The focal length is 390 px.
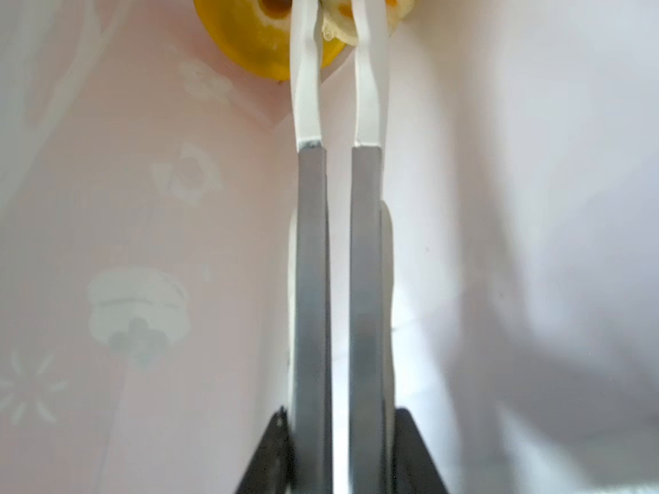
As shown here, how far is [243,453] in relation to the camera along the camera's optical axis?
17.6 cm

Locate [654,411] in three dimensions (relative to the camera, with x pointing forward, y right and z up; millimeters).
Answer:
(139, 115, -54)

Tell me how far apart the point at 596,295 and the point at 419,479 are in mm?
116

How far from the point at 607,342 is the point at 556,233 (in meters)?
0.042

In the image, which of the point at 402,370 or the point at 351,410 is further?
the point at 402,370

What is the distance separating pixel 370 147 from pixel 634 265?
117mm

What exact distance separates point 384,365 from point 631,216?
12.0 centimetres

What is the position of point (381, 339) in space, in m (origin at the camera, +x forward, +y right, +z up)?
(0.082, 0.011, -0.017)

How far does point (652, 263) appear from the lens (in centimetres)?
13.7

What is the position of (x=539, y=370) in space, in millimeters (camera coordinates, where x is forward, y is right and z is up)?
(166, 89, -48)

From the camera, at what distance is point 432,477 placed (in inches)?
3.01

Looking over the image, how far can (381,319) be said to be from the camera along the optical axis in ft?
0.270

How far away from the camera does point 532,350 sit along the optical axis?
0.550ft

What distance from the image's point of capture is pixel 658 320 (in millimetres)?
137

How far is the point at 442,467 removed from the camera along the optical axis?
0.201 meters

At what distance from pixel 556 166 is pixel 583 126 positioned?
0.017 m

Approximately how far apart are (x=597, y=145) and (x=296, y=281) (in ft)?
0.436

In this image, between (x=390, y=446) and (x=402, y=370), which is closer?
(x=390, y=446)

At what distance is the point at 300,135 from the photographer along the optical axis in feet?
0.308

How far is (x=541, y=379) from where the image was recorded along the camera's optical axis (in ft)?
0.545
